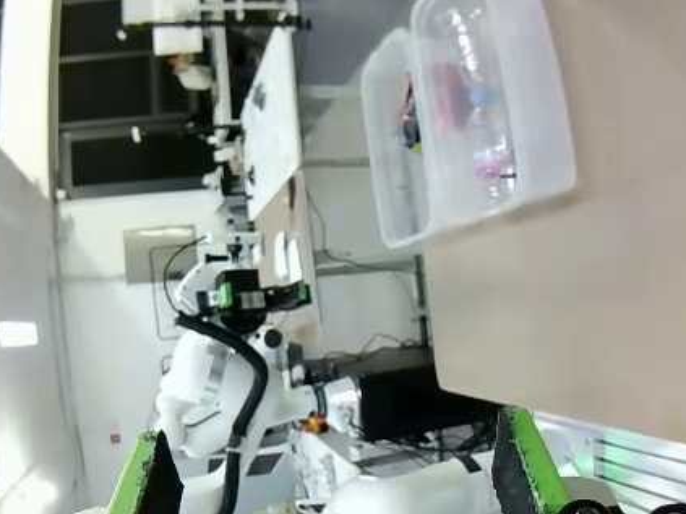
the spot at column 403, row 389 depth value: 191cm.
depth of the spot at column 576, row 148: 66cm.
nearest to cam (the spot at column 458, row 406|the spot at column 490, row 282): The spot at column 490, row 282.
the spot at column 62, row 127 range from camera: 451cm.
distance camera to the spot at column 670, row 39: 49cm.
